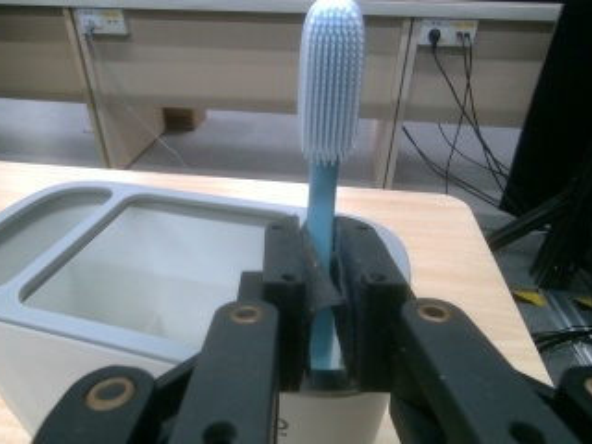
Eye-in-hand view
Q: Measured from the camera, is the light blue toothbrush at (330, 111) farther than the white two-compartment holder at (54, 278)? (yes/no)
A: No
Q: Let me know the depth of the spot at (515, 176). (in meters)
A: Around 1.229 meters
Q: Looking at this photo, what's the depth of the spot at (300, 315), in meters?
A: Around 0.076 meters
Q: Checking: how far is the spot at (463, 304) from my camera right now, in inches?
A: Around 11.1 inches
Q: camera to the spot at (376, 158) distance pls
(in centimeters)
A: Around 169.2 centimeters
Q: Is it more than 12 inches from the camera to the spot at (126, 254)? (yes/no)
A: No
